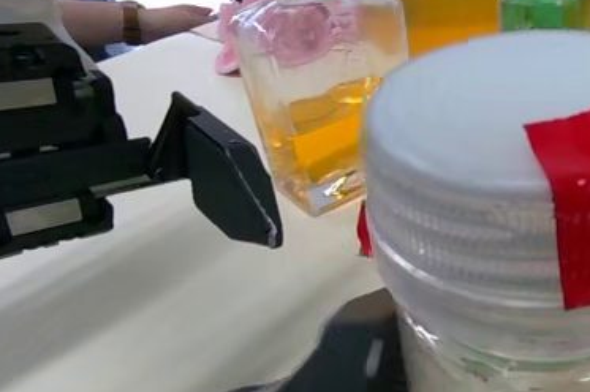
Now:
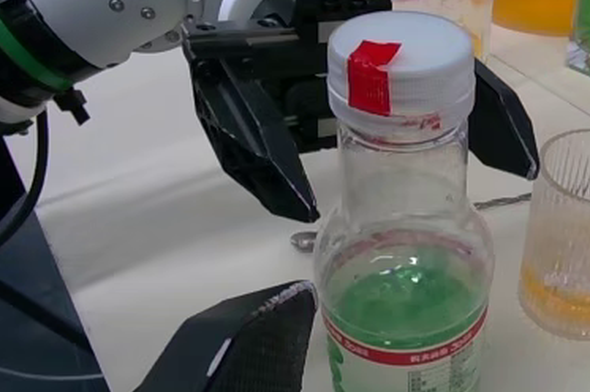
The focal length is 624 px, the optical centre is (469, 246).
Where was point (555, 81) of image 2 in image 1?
hidden
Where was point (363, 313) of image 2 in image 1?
out of view
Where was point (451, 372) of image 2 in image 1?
out of view
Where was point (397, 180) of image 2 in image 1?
out of view
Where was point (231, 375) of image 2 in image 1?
on the gripper
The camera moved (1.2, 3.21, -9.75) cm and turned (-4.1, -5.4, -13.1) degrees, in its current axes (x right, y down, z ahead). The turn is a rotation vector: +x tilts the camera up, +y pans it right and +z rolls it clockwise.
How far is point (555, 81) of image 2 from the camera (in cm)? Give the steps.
Same point in image 1: hidden, so can't triangulate
Estimated depth: about 56.5 cm
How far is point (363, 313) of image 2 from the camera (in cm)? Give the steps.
Same point in image 1: out of view, so can't triangulate
Estimated depth: about 20.0 cm
